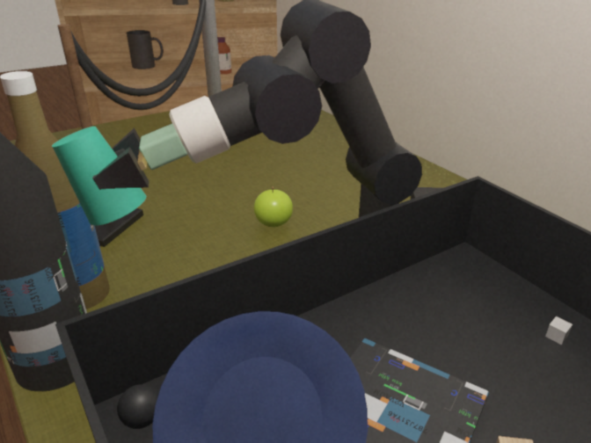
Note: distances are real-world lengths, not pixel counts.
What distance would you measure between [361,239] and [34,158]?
1.313 feet

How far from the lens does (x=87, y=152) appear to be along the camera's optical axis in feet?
1.769

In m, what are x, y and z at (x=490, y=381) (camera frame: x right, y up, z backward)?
(0.227, -0.186, -0.573)

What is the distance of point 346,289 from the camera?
702 millimetres

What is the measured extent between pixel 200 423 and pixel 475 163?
0.745 metres

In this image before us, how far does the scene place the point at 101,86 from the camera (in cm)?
77.5

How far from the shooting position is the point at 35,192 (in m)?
0.482

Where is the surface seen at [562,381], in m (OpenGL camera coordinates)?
(0.312, -0.187, -0.570)

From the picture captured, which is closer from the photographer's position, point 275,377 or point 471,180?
point 275,377

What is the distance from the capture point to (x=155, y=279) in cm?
74.6

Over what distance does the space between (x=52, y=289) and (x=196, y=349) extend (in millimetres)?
162

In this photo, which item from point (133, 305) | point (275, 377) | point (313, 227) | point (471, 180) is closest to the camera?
point (275, 377)

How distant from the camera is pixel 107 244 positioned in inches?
32.35

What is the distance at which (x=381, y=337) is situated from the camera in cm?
63.4

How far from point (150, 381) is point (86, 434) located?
0.081 m

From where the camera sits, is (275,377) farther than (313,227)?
No

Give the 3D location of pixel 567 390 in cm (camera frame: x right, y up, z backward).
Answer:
(31.2, -19.4, -55.8)

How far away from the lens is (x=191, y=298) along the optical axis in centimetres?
56.1

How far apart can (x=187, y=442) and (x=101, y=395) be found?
141mm

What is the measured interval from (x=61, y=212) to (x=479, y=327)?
539mm

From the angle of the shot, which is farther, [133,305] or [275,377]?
[133,305]

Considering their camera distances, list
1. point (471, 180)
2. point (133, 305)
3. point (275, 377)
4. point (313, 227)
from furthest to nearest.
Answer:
point (313, 227), point (471, 180), point (133, 305), point (275, 377)

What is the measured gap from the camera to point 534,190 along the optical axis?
894 mm
